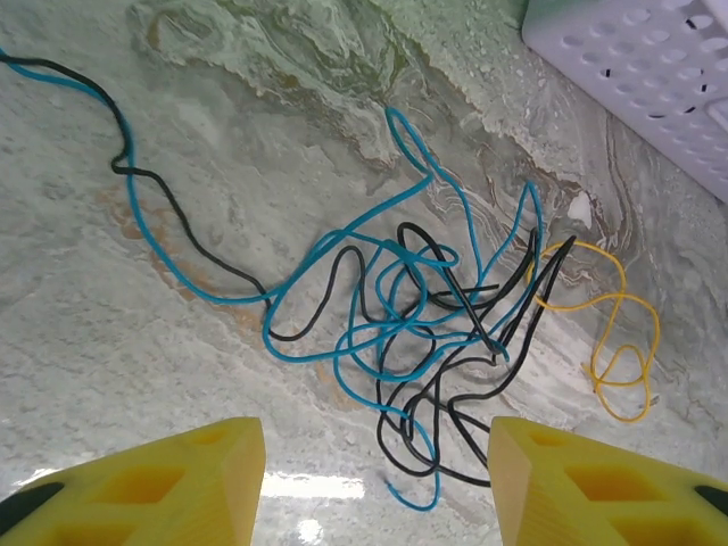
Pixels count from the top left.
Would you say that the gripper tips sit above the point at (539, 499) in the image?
yes
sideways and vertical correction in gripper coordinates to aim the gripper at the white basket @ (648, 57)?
right: 4.6 inches, then up: 2.9 inches
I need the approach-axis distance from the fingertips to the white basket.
about 5.6 inches
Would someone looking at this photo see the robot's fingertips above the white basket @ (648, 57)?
no
